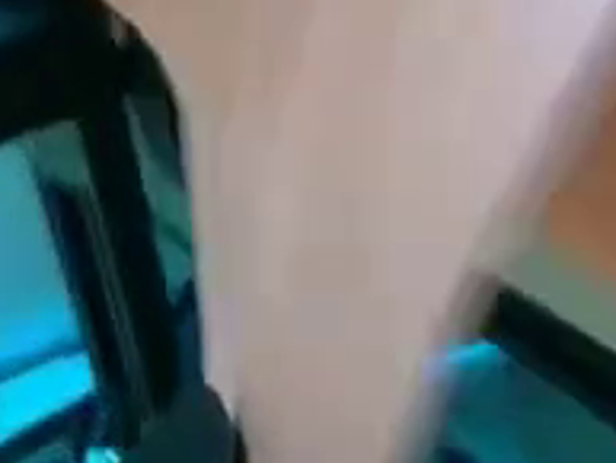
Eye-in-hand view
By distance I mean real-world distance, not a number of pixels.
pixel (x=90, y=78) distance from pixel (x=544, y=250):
202 mm
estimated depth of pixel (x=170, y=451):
85 mm
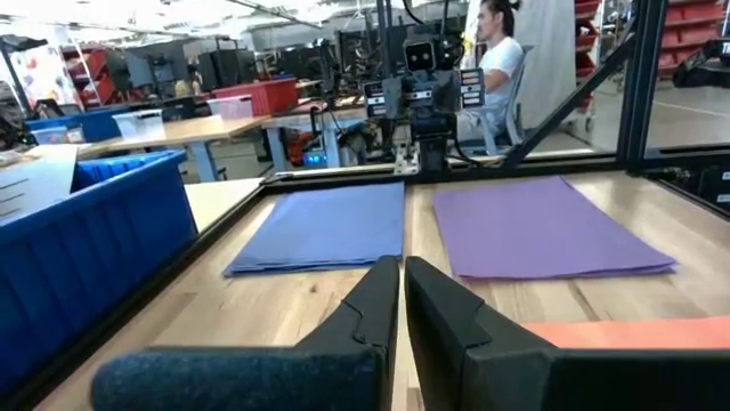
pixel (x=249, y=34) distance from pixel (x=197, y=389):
4612 mm
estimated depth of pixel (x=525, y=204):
590 mm
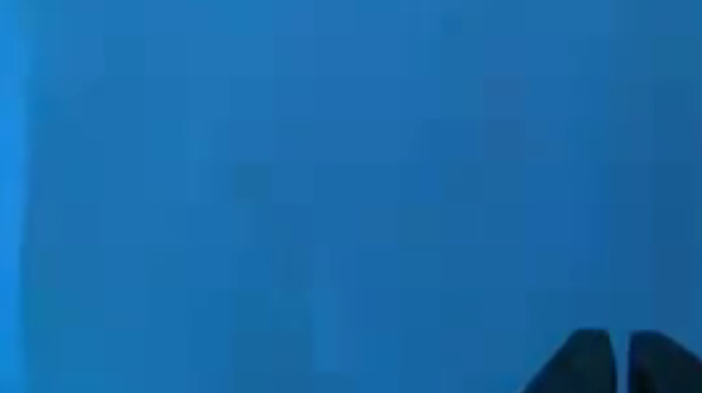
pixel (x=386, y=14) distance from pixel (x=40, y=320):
88 mm
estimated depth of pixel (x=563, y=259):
159 mm
